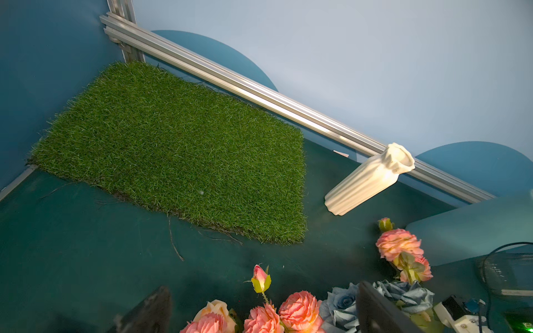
If you scatter-plot the objects' pixel coordinates on matplotlib's default y-up axes without inverting them, which of the white ribbed vase or the pink bud is plotted lower? Answer: the white ribbed vase
If columns are counted from the image's right edge, is the white ribbed vase's column number minus the pink bud's negative or positive? Answer: negative
To hide the white ribbed vase, which half of the photo should you cover, the right or left? Answer: right
If you pan a magnifier downward starting at the photo's top edge, which of the white ribbed vase or the pink bud does it pass over first? Answer: the white ribbed vase
